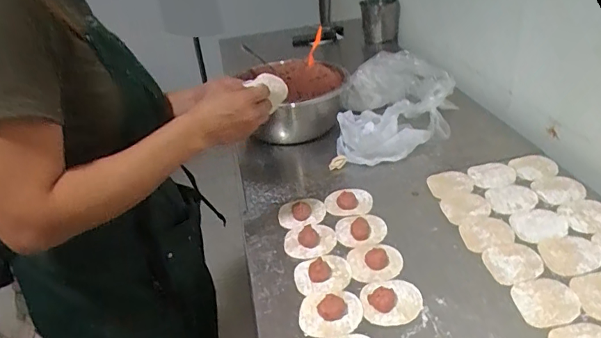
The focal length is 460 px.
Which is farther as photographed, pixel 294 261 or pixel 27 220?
pixel 294 261

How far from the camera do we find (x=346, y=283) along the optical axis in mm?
658

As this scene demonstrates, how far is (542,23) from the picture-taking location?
91.9 centimetres

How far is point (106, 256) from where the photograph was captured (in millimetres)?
672

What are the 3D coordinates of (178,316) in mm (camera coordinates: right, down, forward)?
(-211, 254, 789)

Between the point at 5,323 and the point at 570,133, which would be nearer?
the point at 570,133

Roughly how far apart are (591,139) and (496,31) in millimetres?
305

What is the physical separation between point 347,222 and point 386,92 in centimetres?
43.3

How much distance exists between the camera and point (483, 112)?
993 millimetres

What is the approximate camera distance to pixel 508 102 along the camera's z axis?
1049 millimetres

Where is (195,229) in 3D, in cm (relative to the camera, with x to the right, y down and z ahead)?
(-17.9, 10.3, 78.2)

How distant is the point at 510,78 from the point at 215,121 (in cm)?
71.8

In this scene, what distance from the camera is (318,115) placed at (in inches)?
38.16

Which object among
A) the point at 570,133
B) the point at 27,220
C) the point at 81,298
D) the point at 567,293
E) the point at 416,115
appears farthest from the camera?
the point at 416,115

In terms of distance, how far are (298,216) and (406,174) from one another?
0.768ft

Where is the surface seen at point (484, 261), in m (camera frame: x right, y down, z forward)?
(0.267, 0.135, 0.665)

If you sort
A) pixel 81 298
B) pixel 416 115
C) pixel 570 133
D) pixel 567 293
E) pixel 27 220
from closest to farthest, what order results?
pixel 27 220, pixel 567 293, pixel 81 298, pixel 570 133, pixel 416 115

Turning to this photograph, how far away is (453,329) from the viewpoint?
0.580 m

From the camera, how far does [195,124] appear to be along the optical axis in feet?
1.934

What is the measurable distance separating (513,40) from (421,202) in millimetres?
438

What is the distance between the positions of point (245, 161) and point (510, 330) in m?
0.613

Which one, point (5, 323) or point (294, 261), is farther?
point (5, 323)

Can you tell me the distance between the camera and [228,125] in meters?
0.614
